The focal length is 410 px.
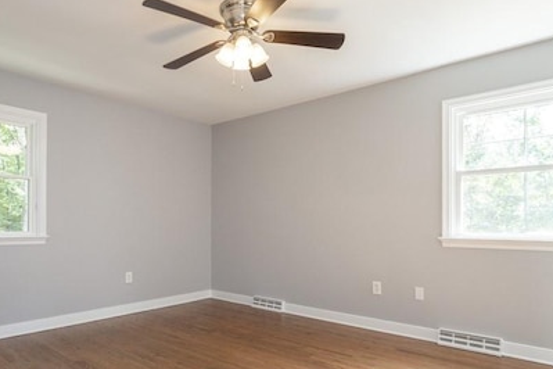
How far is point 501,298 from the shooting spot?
3.50 m

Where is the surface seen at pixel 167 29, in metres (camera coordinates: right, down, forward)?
(-0.81, -1.13, 3.03)

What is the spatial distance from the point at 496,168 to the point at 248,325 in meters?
2.82

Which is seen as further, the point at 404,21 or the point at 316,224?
the point at 316,224

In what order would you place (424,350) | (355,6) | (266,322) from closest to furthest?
(355,6) → (424,350) → (266,322)

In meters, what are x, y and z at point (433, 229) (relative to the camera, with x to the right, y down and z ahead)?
(1.46, 0.43, 3.92)

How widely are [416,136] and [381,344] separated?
2.00m

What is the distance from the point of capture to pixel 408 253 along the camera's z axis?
405 centimetres

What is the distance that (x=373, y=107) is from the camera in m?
4.39

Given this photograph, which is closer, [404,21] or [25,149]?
[404,21]

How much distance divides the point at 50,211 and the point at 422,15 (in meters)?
3.83

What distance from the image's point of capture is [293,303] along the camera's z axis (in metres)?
4.89

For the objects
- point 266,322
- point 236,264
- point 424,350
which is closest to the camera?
point 424,350

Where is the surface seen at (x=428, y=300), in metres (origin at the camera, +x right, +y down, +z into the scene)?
(1.43, 1.10, 3.87)

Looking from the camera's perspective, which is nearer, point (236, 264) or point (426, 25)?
point (426, 25)

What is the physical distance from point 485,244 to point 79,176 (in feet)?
13.4

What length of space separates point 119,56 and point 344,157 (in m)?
2.49

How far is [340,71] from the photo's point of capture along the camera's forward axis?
397 centimetres

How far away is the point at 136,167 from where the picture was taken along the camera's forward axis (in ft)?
16.3

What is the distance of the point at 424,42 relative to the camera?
134 inches

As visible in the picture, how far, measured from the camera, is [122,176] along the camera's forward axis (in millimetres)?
4798

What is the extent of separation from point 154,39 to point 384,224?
2760 mm

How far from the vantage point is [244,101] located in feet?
16.1
